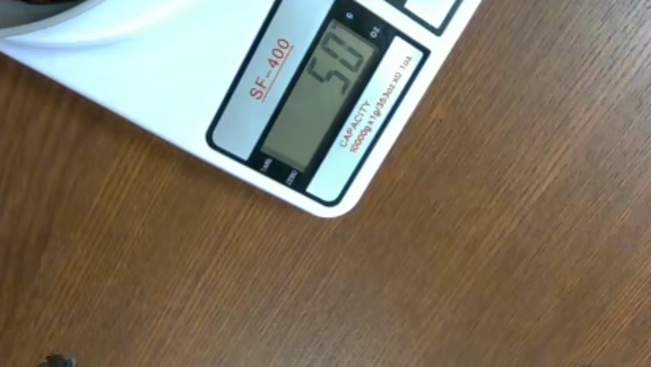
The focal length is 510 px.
Q1. How far would I have to move to get from the spot at pixel (194, 161) to the spot at pixel (453, 194) in a straight line?
Options: 6 centimeters | 11 centimeters
A1. 11 centimeters

Q2. i need the depth for the spot at pixel (24, 73)
Options: 20 centimeters | 29 centimeters
A2. 20 centimeters

Q3. What is the distance between the spot at pixel (598, 296) and the spot at pixel (24, 73), measured point to point?
Options: 17 centimeters | 26 centimeters | 11 centimeters
A3. 26 centimeters

Q4. depth from camera for the spot at pixel (189, 59)
Options: 17 centimeters | 34 centimeters
A4. 17 centimeters

Q5. So how far away from us is the spot at pixel (453, 194) in this picture?
Options: 74 centimeters | 21 centimeters | 12 centimeters | 40 centimeters
A5. 21 centimeters

Q6. Measure how far the spot at pixel (189, 59) and the spot at pixel (256, 301) are from each other.
Options: 20 centimeters | 11 centimeters
A6. 11 centimeters

Q7. Range to the spot at pixel (227, 350)?
Options: 23 centimeters | 50 centimeters
A7. 23 centimeters

